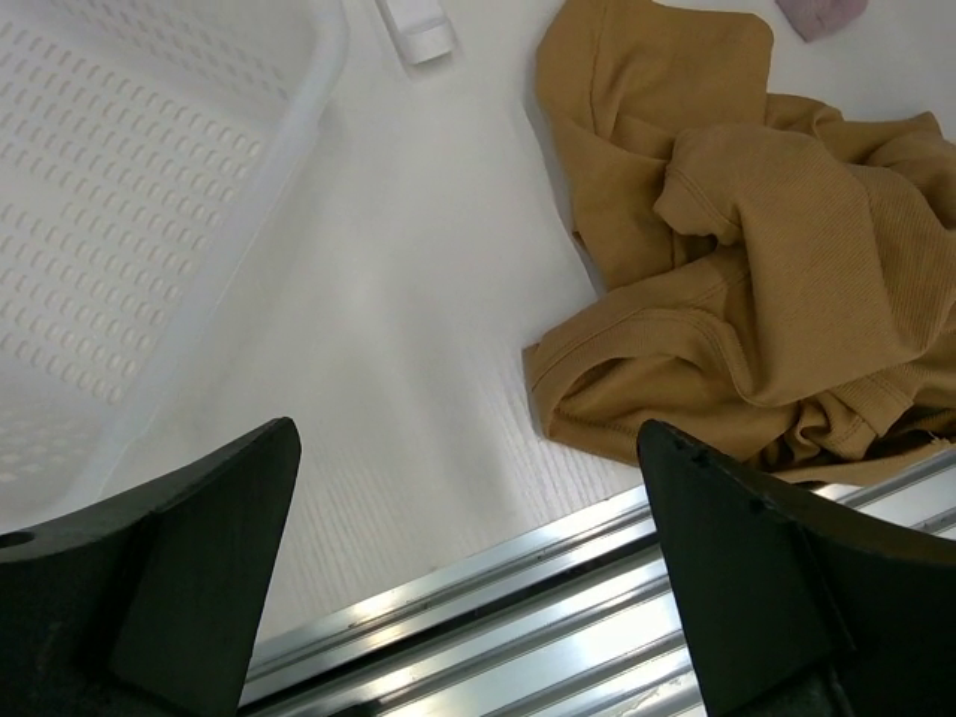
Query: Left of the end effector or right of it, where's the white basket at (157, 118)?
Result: left
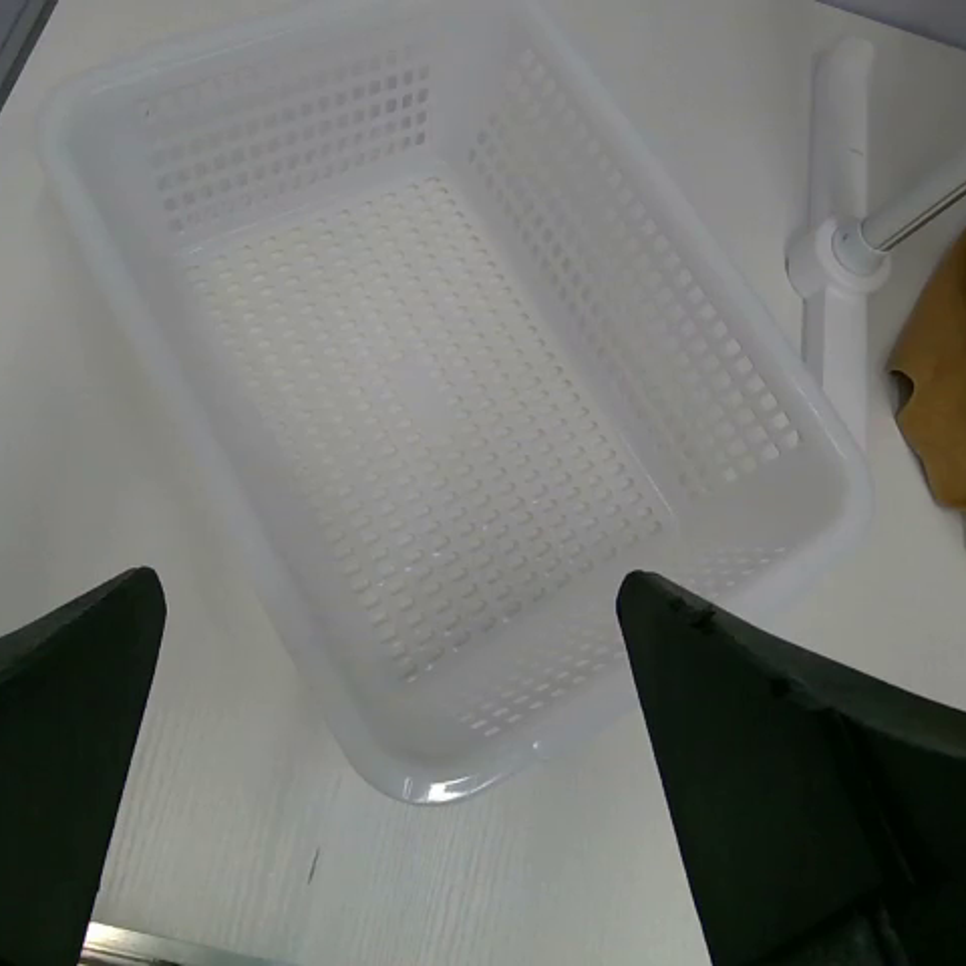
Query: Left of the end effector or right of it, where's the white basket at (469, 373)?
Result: right
